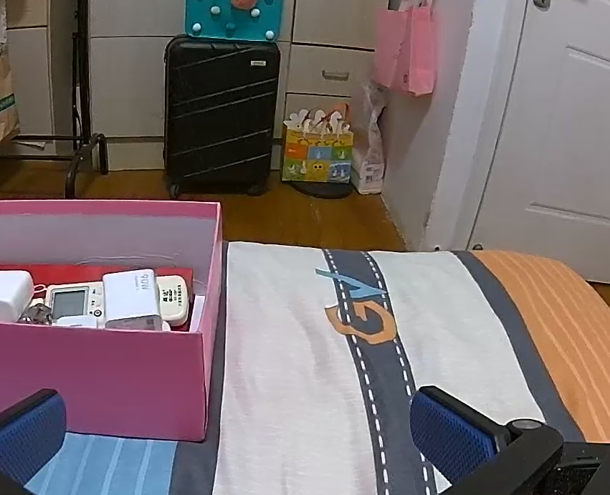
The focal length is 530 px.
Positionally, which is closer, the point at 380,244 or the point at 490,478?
the point at 490,478

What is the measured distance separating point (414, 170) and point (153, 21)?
3.228 feet

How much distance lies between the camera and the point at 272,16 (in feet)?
5.048

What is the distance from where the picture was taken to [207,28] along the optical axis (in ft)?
4.997

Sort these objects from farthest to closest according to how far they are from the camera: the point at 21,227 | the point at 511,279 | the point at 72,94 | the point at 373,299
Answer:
the point at 72,94, the point at 511,279, the point at 373,299, the point at 21,227

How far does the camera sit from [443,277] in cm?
64.5

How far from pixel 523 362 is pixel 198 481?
1.125 ft

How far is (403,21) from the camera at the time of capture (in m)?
1.500

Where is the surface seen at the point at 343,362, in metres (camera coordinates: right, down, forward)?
(0.037, 0.105, 0.481)

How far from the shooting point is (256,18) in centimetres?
152.8

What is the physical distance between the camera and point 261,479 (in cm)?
35.9

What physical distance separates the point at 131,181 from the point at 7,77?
0.589 m

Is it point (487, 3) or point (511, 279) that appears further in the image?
point (487, 3)

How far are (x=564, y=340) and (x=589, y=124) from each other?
1.083 metres

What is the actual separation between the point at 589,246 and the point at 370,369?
140.2 cm

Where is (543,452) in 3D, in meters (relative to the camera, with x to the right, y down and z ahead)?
(0.040, 0.033, 0.076)

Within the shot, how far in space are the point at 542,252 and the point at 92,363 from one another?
1530 millimetres

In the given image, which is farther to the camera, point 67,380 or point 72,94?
point 72,94

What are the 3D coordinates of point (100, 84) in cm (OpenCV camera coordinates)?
(-69.2, -57.2, 168.7)

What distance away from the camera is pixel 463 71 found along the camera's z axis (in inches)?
50.90

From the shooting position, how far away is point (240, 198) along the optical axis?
1.805 metres

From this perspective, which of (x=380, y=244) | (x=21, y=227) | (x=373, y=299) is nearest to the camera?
(x=21, y=227)

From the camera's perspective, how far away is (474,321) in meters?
0.560
